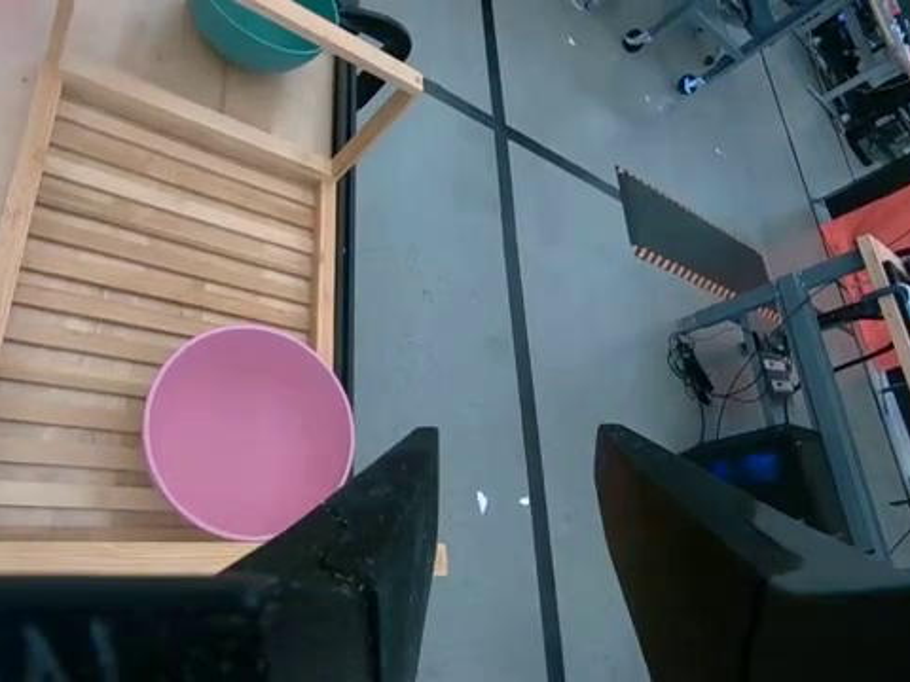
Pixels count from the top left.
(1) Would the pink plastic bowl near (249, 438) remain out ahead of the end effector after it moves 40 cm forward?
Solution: no
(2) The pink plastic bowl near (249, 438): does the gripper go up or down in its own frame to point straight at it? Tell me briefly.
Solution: Move down.
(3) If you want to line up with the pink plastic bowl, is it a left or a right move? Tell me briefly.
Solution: Looks like left.
